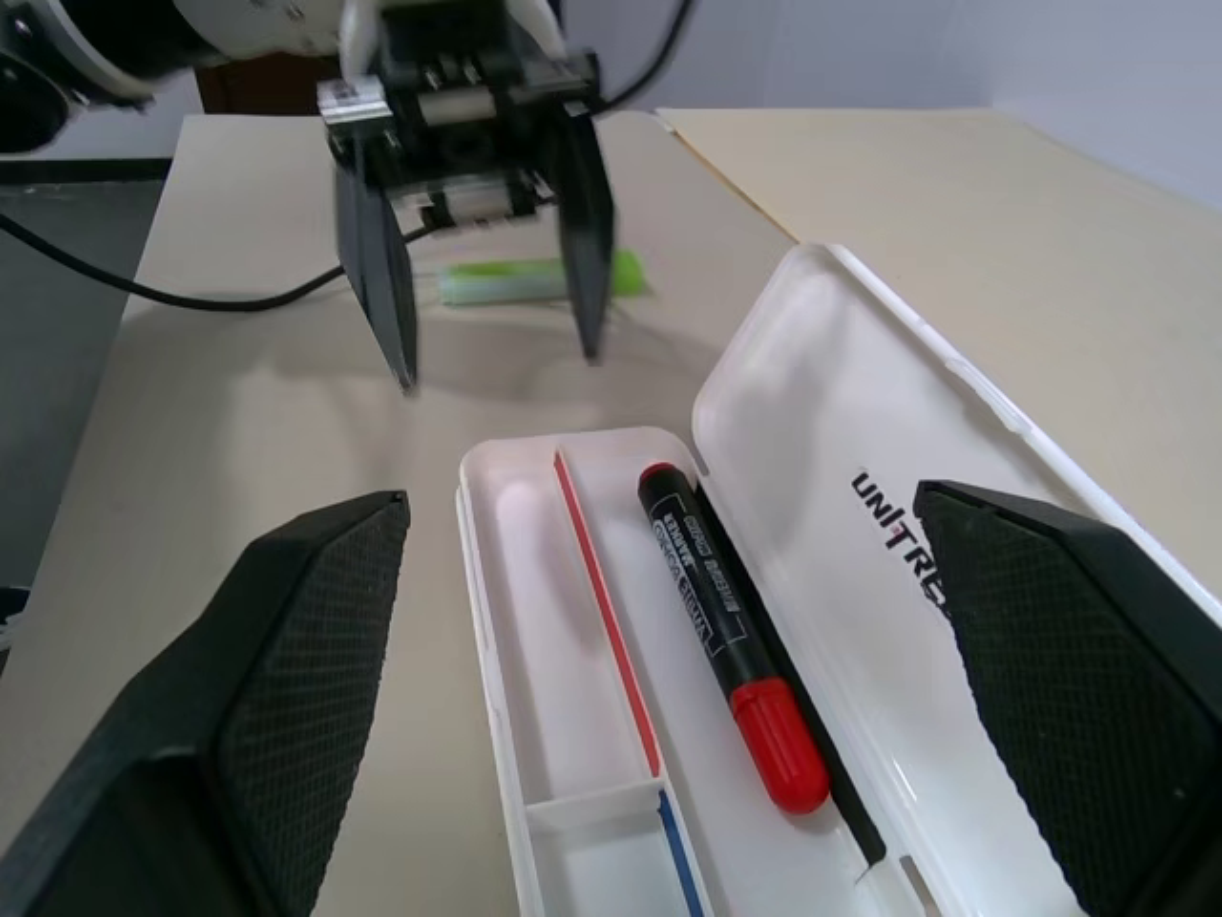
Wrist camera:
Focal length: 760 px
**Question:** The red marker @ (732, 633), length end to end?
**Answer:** ~4.9 inches.

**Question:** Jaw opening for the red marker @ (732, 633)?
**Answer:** ~0.6 inches.

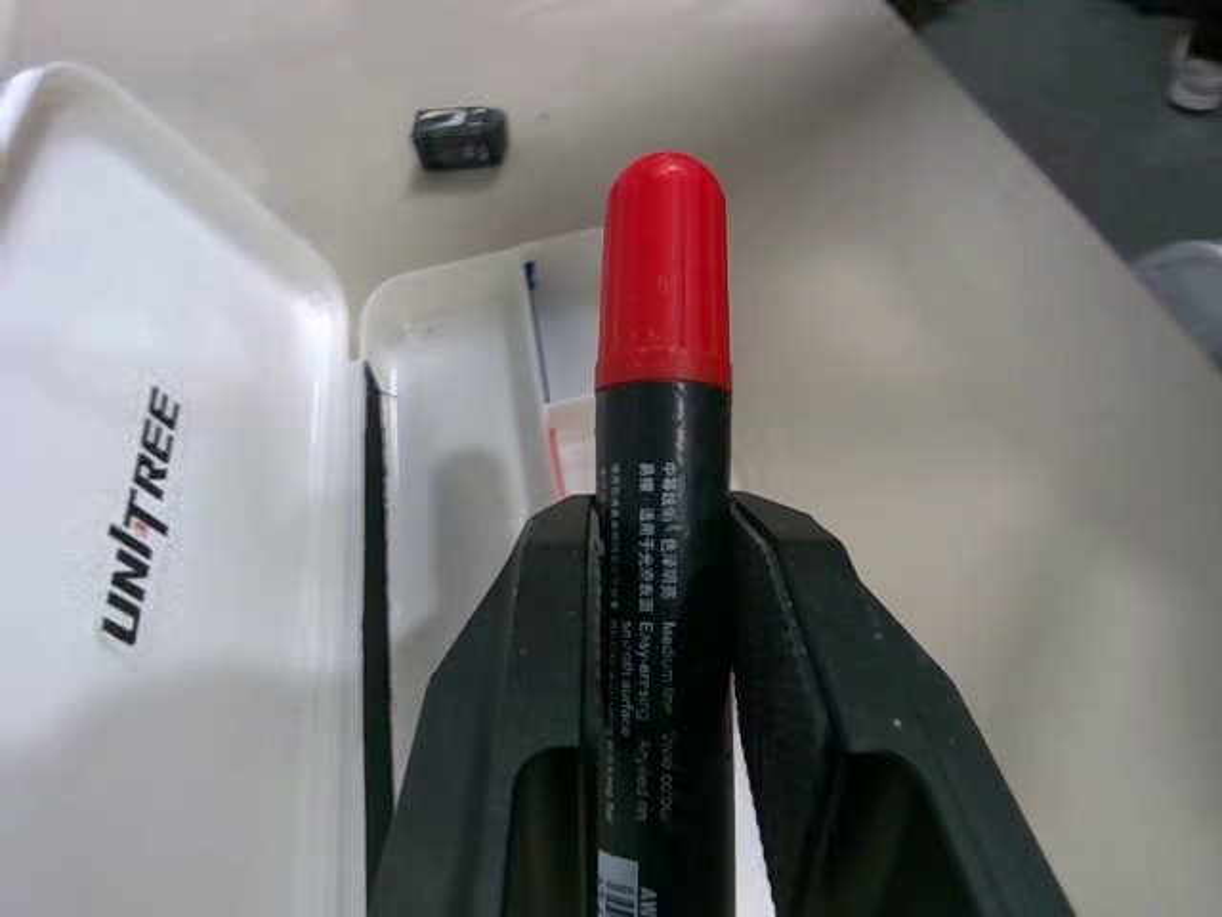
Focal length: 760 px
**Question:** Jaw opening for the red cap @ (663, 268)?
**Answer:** ~0.7 inches.

